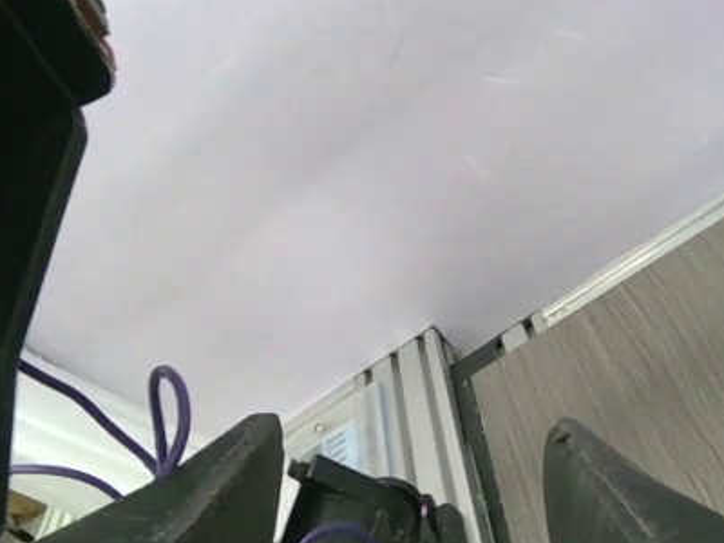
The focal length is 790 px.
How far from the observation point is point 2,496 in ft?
0.327

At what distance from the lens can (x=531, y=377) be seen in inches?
22.42

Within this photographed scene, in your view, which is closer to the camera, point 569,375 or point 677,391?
point 677,391

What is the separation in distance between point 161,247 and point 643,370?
0.389 meters

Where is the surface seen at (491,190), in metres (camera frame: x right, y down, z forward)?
(0.107, -0.065, 0.640)

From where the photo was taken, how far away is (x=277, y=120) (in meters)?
0.605

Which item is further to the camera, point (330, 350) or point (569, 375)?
point (330, 350)

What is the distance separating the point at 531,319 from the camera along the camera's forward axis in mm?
648

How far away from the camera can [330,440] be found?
26.61 inches

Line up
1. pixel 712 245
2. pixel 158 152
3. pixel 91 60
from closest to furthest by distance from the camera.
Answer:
1. pixel 91 60
2. pixel 712 245
3. pixel 158 152

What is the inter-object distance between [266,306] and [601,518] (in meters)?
0.601

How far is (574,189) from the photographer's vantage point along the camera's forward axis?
640mm

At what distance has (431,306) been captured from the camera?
69.5cm

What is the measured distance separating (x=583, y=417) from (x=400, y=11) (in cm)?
30.9

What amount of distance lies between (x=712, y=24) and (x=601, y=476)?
1.845 ft

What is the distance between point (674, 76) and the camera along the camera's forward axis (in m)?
0.593

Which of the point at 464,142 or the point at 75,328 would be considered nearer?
the point at 464,142

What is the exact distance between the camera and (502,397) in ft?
1.886

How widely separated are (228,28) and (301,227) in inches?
6.37

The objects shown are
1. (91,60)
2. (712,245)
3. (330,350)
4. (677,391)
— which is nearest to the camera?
(91,60)

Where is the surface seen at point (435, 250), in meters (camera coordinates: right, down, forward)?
(0.064, -0.017, 0.666)

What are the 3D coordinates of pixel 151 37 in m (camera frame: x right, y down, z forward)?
(-0.145, -0.162, 0.572)

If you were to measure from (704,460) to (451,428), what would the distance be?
208mm
